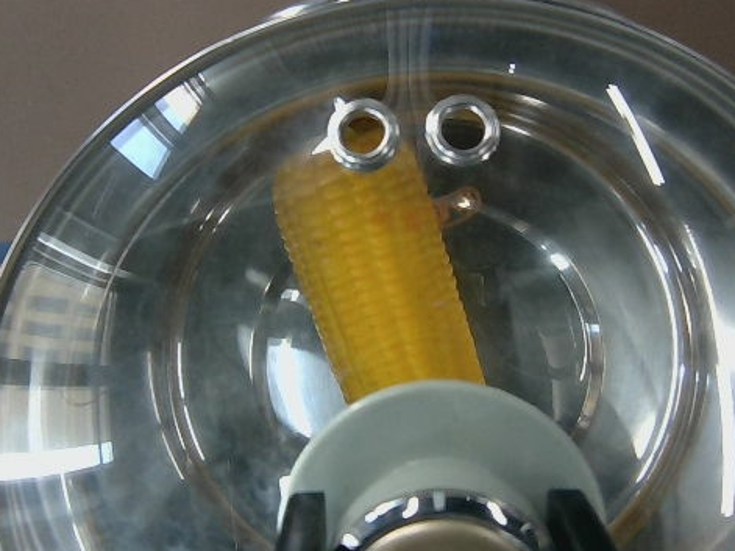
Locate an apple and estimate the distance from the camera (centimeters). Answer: I can't answer that: there isn't an apple in the photo.
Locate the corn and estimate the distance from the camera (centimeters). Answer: (378, 280), 21.8 centimetres
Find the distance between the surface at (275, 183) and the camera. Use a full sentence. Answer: Relative to the camera, the surface at (275, 183) sits at a depth of 22.3 centimetres.
